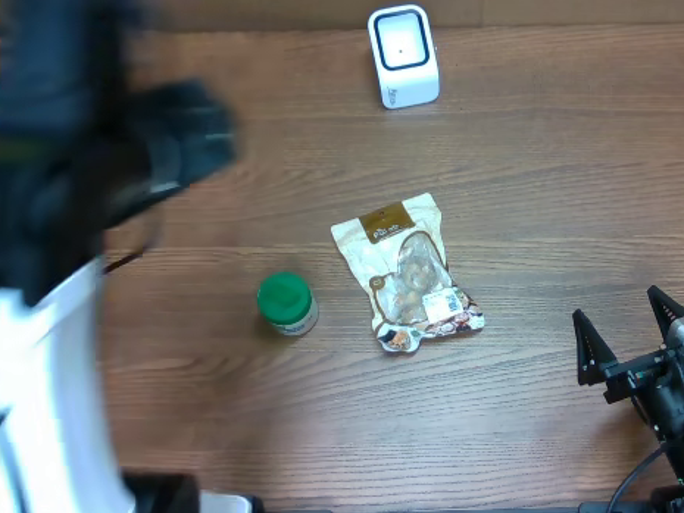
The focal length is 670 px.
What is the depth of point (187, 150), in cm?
46.4
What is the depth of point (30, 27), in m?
0.33
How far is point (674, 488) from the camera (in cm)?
70.9
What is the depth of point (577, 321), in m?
0.74
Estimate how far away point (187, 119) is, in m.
0.46
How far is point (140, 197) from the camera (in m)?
0.43
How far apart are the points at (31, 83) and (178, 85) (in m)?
0.13
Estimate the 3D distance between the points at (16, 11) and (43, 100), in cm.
4.3
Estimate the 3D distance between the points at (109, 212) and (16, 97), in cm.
7.1
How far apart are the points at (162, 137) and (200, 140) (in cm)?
2.5
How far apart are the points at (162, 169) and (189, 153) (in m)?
0.03
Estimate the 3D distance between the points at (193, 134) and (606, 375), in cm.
45.7
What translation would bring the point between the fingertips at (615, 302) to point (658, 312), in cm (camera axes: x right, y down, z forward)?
5.2, 1.2, 1.2
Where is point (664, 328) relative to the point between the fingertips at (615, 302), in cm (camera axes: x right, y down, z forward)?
5.8, 3.1, 1.1
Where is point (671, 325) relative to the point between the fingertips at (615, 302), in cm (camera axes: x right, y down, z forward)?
6.6, 2.7, 0.9
